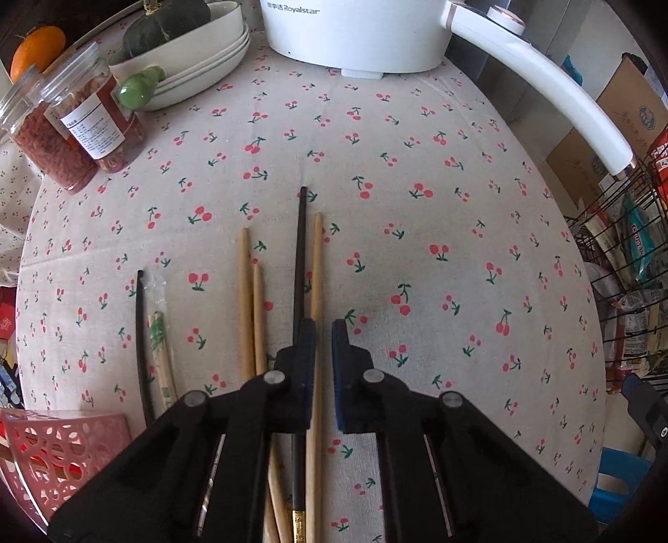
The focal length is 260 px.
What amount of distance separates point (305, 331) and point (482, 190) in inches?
6.55

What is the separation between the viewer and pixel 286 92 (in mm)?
196

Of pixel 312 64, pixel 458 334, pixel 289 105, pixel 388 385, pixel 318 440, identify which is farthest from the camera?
pixel 312 64

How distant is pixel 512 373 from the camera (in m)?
0.121

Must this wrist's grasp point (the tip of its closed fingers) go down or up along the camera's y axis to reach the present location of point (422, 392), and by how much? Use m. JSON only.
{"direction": "down", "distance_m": 0.037}

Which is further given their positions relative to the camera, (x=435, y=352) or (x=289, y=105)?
(x=289, y=105)

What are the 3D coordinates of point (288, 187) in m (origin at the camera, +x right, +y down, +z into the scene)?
(-0.022, -0.049, 0.162)

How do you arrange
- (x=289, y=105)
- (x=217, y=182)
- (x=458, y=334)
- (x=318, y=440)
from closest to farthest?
(x=318, y=440), (x=458, y=334), (x=217, y=182), (x=289, y=105)

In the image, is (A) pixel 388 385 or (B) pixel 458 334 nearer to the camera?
(A) pixel 388 385

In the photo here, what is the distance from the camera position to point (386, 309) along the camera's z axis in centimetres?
13.7

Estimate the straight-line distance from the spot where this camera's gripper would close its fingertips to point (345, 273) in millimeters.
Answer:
34

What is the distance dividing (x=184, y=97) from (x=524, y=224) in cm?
32.3

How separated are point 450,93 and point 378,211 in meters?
0.187

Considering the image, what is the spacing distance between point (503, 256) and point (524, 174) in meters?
0.103

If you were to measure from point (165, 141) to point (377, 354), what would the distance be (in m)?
0.234

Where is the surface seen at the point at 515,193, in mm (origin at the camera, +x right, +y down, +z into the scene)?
(163, -58, 166)

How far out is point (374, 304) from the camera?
0.453 ft

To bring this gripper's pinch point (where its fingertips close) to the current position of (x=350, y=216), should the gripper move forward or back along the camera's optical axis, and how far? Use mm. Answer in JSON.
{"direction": "forward", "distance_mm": 25}

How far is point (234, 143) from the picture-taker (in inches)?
6.86

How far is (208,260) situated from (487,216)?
0.193 metres

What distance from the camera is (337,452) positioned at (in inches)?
4.31

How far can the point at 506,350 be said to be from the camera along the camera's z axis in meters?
0.126

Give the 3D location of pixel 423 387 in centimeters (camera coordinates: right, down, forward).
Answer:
(5.5, 6.9, 12.2)

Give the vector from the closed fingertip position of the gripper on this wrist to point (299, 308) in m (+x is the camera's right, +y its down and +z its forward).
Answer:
(-0.012, -0.011, 0.005)

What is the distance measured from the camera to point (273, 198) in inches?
6.25

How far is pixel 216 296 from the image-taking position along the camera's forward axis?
13.8 centimetres
